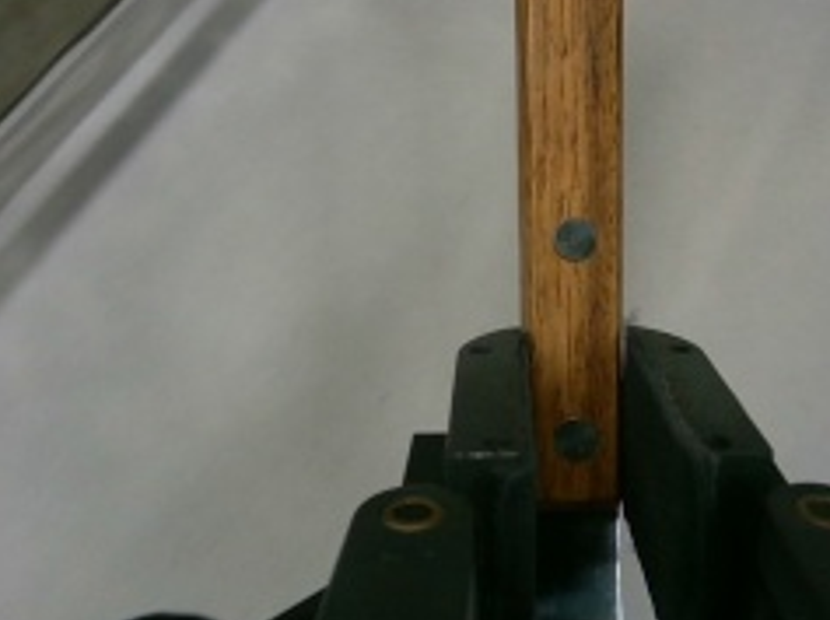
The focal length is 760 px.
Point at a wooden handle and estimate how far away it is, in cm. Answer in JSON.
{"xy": [569, 267], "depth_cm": 8.8}
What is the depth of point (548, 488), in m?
0.090
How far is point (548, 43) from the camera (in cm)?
8.9
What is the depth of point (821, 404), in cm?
16.7
